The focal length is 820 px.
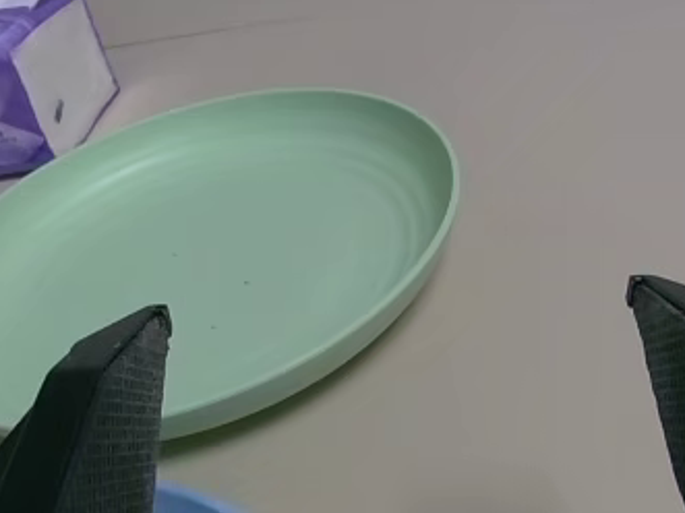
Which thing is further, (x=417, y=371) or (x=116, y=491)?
(x=417, y=371)

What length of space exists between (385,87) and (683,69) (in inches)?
5.33

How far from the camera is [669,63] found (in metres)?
0.360

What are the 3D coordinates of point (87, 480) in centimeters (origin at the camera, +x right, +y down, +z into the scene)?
(-2.9, 2.6, 9.3)

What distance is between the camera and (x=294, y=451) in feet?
0.713

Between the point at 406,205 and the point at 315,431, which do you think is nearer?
the point at 315,431

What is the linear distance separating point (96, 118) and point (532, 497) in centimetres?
32.3

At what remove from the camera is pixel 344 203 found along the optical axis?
30.4 cm

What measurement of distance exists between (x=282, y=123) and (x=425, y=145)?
7.5cm

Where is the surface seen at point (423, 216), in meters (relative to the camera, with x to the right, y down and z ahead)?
(0.028, -0.014, 0.279)

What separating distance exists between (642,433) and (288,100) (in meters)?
0.207

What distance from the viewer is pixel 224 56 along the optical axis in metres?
0.482

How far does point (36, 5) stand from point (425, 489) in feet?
1.059

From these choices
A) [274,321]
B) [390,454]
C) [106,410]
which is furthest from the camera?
[274,321]

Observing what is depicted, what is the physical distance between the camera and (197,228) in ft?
1.030

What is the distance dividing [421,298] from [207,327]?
0.227 feet

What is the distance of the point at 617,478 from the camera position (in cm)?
19.0

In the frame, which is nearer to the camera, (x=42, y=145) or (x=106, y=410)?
(x=106, y=410)

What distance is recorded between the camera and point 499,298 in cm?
25.2

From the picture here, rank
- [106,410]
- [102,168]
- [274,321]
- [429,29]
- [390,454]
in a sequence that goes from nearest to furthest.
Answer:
[106,410] < [390,454] < [274,321] < [102,168] < [429,29]

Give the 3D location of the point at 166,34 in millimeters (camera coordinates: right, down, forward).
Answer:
(-116, -146, 541)

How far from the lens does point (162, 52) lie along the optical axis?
510 millimetres

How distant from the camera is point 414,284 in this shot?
9.45 inches
